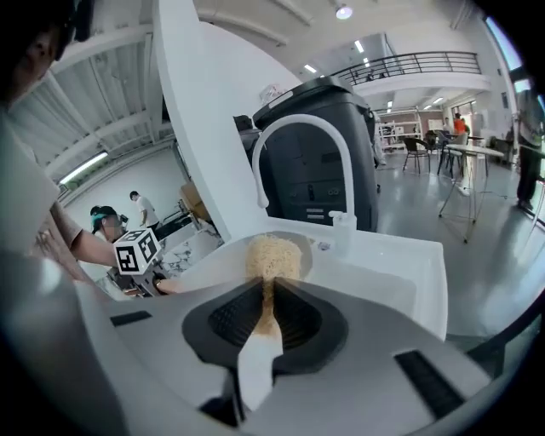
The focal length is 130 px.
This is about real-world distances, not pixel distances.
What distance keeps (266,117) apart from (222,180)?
385 mm

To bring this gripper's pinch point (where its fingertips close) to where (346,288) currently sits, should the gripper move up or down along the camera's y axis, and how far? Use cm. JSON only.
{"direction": "down", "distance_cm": 11.2}

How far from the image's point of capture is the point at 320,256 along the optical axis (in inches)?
14.04

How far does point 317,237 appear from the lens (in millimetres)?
428

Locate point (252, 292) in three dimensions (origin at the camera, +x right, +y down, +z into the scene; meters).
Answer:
(-0.015, 0.060, 0.090)

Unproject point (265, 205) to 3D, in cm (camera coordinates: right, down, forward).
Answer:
(-1.6, -2.5, 32.9)

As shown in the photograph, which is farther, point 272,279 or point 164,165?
point 164,165

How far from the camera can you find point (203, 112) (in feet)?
1.41

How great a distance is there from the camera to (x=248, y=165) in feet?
2.01

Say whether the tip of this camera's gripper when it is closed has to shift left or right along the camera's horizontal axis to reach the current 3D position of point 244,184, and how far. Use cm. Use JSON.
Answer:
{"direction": "left", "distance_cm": 12.3}

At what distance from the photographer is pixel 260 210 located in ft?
2.26

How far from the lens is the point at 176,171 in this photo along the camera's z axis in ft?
6.58

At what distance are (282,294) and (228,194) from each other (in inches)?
21.03

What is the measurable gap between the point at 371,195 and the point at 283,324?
0.69 meters

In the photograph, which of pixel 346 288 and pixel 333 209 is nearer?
pixel 346 288

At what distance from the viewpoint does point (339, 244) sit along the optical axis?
314 mm

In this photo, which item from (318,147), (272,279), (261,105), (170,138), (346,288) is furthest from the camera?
(170,138)

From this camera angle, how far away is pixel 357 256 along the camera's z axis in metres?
0.30

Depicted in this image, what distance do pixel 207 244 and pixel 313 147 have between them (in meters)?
0.85

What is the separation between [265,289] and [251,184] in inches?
23.04

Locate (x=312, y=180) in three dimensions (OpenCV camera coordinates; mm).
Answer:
(206, -175, 609)

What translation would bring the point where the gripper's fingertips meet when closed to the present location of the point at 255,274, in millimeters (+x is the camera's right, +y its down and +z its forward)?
(-7, 1, 4)

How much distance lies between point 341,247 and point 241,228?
0.46m

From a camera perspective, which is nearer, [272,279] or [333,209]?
[272,279]

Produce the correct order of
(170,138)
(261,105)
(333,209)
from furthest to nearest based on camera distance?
(170,138) → (261,105) → (333,209)

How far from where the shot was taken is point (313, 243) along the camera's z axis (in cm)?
41.3

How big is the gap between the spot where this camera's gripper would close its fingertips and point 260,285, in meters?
0.01
